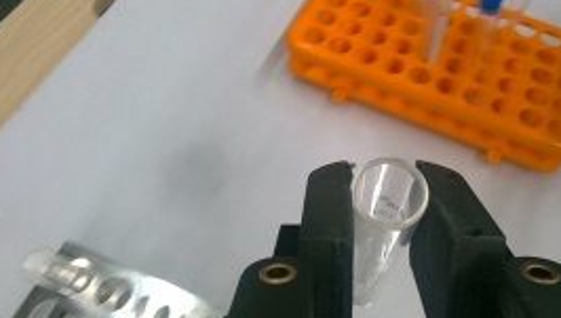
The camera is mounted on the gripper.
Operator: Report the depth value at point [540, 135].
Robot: I'd estimate 31.5 cm.
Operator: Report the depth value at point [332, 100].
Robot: I'd estimate 39.4 cm.
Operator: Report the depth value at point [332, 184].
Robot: I'd estimate 9.7 cm.
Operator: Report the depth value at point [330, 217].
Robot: I'd estimate 8.4 cm.
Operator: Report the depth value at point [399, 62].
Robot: I'd estimate 35.2 cm.
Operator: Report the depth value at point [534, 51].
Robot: I'd estimate 35.3 cm.
